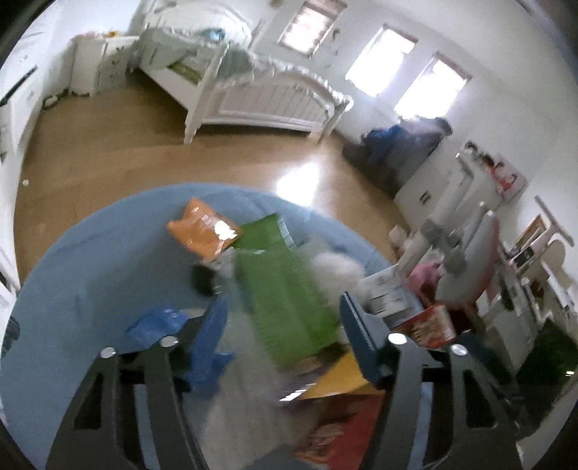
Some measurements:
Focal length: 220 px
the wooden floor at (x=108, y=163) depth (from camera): 85 cm
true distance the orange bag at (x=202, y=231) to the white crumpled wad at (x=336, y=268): 13 cm
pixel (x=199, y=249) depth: 18 cm
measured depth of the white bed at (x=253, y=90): 128 cm
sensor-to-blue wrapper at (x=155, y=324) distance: 13 cm
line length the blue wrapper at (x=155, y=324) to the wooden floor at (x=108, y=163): 121 cm
